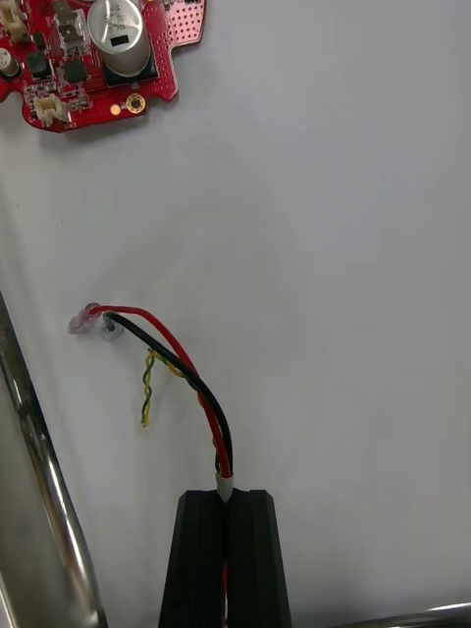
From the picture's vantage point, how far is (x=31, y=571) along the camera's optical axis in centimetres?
14.2

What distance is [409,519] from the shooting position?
147 mm

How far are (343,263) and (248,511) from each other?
0.085 meters

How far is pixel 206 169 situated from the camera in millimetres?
133

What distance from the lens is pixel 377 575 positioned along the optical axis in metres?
0.151

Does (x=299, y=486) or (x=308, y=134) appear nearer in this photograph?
(x=308, y=134)

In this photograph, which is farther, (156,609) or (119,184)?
(156,609)

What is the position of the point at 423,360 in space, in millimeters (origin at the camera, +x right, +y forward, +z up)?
(70, 137, -17)

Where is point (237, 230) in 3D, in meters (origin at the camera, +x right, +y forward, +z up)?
(0.004, 0.135, 0.029)

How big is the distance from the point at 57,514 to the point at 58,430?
3.5cm

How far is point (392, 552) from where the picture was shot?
15.0cm

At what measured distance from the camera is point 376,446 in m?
0.144

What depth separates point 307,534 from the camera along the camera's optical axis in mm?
151

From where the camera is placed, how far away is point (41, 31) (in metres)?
0.122

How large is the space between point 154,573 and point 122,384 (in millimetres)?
83

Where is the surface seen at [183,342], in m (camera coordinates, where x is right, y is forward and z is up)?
(-0.016, 0.143, -0.011)

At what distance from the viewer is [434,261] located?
0.432 ft

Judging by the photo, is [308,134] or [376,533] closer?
[308,134]

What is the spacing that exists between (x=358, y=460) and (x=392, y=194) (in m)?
0.097

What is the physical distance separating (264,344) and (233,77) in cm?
9.2

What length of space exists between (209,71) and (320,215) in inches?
2.38
